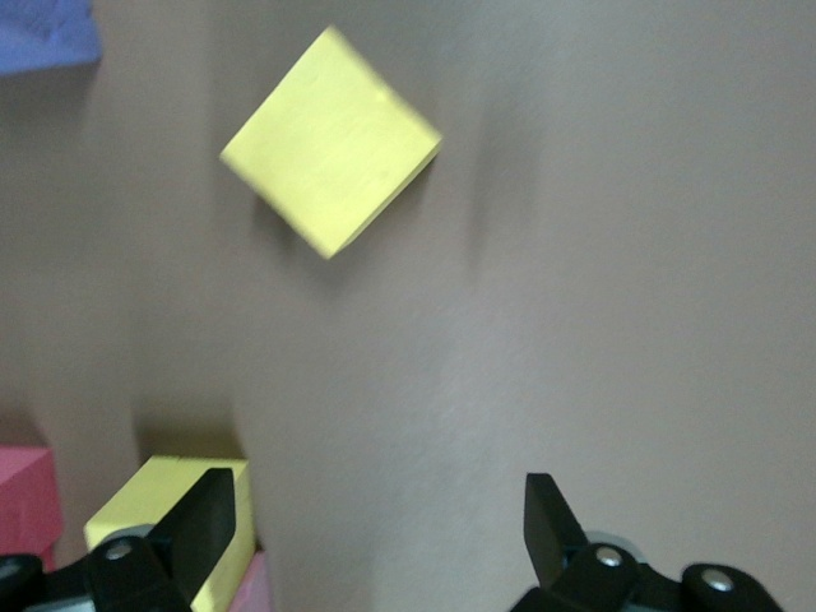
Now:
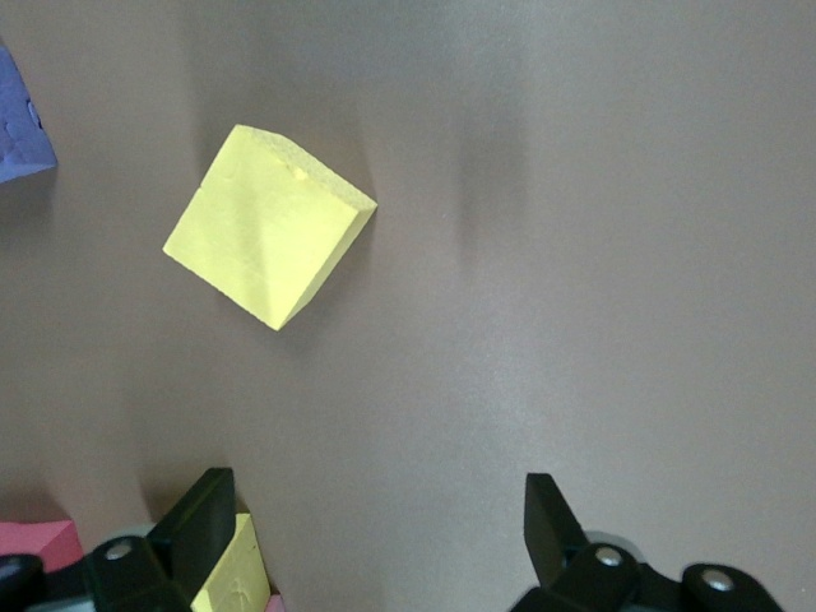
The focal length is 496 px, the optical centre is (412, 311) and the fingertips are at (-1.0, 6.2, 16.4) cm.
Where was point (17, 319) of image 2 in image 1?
[26, 220]
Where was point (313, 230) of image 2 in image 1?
[385, 155]
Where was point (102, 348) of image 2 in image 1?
[116, 264]
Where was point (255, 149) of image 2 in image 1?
[341, 60]
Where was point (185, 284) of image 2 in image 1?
[218, 209]
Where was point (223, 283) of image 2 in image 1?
[281, 199]
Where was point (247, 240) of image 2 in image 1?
[315, 156]
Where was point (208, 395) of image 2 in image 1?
[224, 329]
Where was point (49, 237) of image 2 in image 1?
[77, 135]
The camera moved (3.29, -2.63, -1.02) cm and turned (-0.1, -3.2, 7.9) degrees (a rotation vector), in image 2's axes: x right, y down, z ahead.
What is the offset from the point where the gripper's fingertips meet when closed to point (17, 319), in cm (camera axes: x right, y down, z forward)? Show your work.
Match in image 1: (26, 220)
Lens distortion: small
Corrected for the turn = (26, 220) rotated by (0.1, 3.2, -7.9) degrees = (60, 273)
Disparity in y = 273 - 319 = -46 px
Pixels from centre = 273 - 311 = -38 px
Depth = (focal length * move down - pixels from centre * move ahead) / disparity = (496 * (-2.63) - (-38) * (-1.02)) / (-46) = (-1304.48 - 38.76) / (-46) = -1343.24 / (-46) = 29.2 cm
Right of the camera ≈ -23.6 cm
Down from the camera ≈ 0.5 cm
From the fingertips = (right, down, depth) - fingertips = (-23.6, 0.5, 29.2) - (-1.0, 6.2, 16.4) = (-22.6, -5.7, 12.8) cm
Would the fingertips close on that exact spot? no
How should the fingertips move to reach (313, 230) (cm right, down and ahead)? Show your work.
Match in image 1: (385, 155)
Lens distortion: small
Corrected for the turn = (385, 155) rotated by (0.1, 3.2, -7.9) degrees = (391, 158)
Disparity in x = 391 - 313 = 78 px
Pixels from centre = 391 - 412 = -21 px
Depth = (focal length * move right - pixels from centre * move ahead) / disparity = (496 * 3.29 - (-21) * (-1.02)) / 78 = (1631.84 - 21.42) / 78 = 1610.42 / 78 = 20.6 cm
Right of the camera = (x - centre x) * depth / focal length = (313 - 412) * 20.6 / 496 = -4.1 cm
Down from the camera = (y - centre y) * depth / focal length = (230 - 311) * 20.6 / 496 = -3.4 cm
From the fingertips = (right, down, depth) - fingertips = (-4.1, -3.4, 20.6) - (-1.0, 6.2, 16.4) = (-3.1, -9.6, 4.2) cm
Would the fingertips close on that exact spot? no
